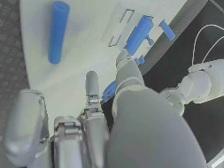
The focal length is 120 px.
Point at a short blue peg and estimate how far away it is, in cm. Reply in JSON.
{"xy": [57, 32], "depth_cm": 8.6}
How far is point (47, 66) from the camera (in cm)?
12.6
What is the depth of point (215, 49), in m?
0.604
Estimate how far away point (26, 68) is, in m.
0.105
